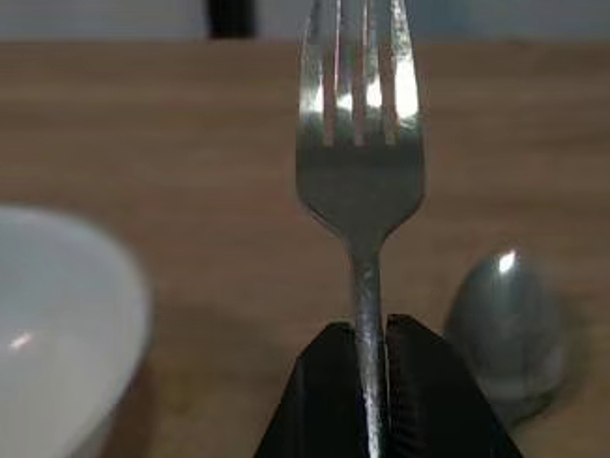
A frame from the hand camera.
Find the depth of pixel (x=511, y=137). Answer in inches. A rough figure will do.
15 inches from the camera.

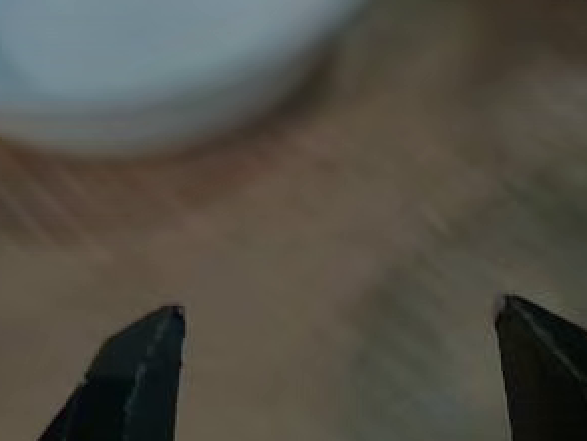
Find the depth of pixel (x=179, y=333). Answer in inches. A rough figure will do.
4 inches from the camera.

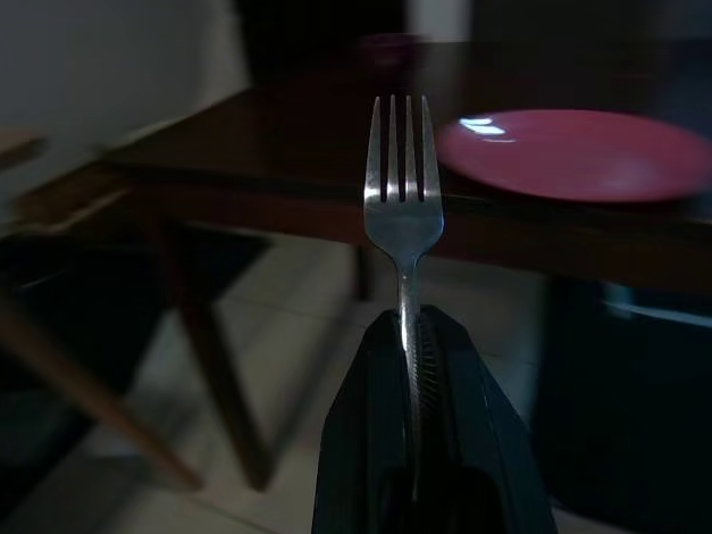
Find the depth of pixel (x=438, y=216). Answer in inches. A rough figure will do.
5 inches from the camera.

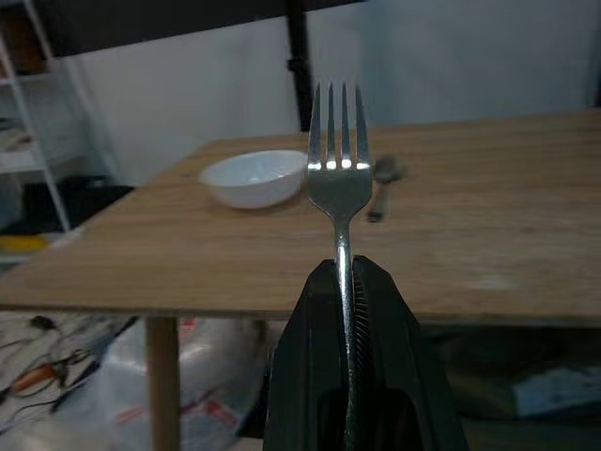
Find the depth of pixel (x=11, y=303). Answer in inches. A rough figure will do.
15 inches from the camera.

